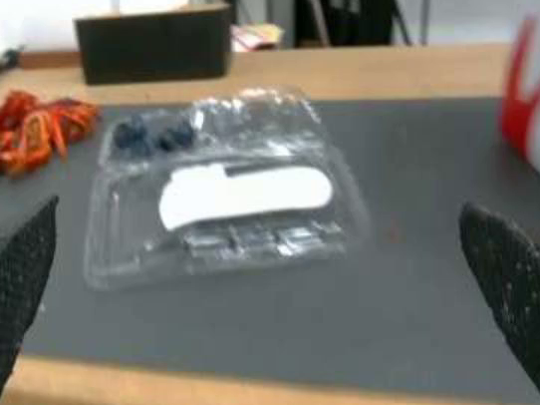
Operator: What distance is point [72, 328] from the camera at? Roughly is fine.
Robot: 11 inches
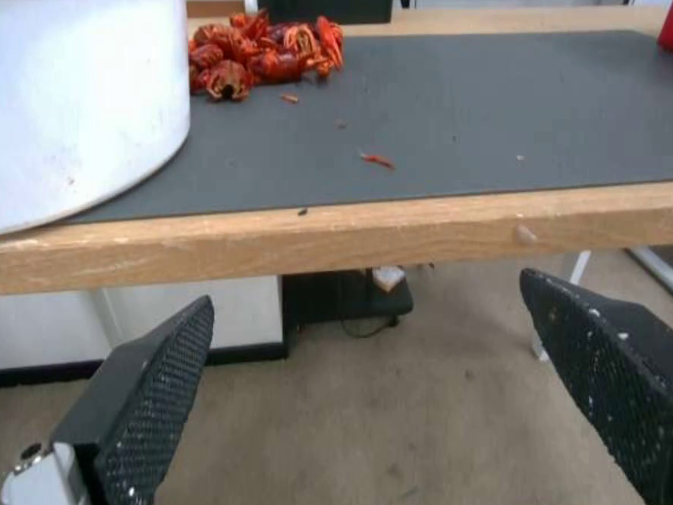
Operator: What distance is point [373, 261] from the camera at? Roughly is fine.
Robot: 8 inches
